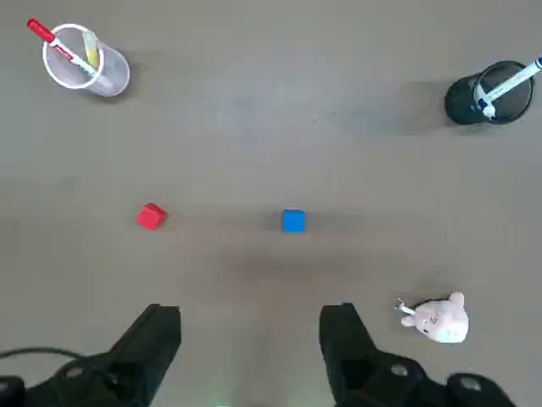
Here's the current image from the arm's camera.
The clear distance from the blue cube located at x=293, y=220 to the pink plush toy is 0.233 m.
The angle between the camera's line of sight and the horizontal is 81°.
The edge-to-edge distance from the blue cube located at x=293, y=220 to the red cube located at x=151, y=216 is 0.211 m.
